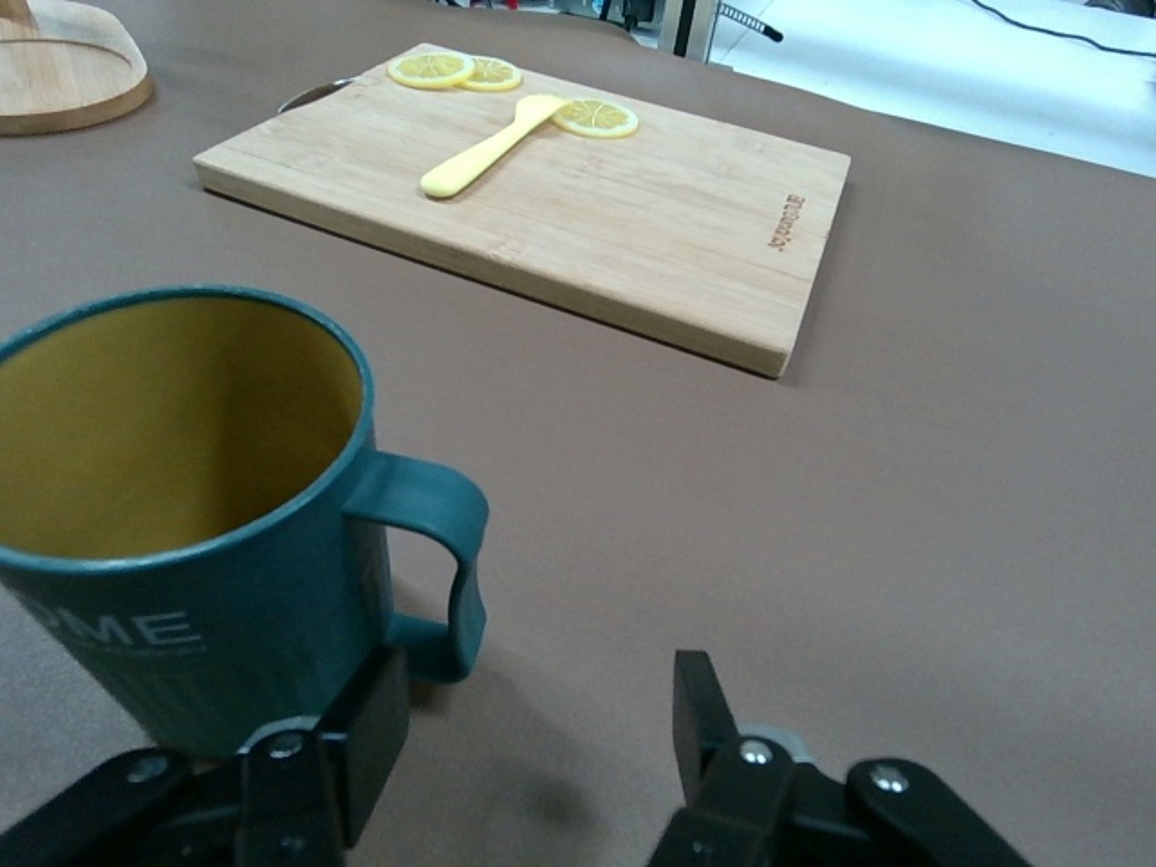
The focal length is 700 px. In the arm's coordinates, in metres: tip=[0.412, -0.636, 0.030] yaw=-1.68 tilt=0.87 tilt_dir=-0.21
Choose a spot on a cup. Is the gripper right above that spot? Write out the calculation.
Cup: pixel (163, 524)
Going straight down, the gripper lands at: (530, 766)
Gap right in the image ≈ -0.107 m
Gap up in the image ≈ 0.052 m
Image right, in the arm's axes = (cos(yaw), sin(yaw)) = (cos(-1.68), sin(-1.68)) = (-0.109, -0.994)
Image up, in the arm's axes = (-sin(yaw), cos(yaw)) = (0.994, -0.109)
Move = gap right × image right + gap up × image up = -0.107 × (-0.109, -0.994) + 0.052 × (0.994, -0.109) = (0.063, 0.101) m
New position = tip + move = (0.412, -0.636) + (0.063, 0.101) = (0.475, -0.535) m
Distance to move = √(0.063² + 0.101²) = 0.119 m
Lined up (within 0.02 m)? 0.119 ≥ 0.02, so no
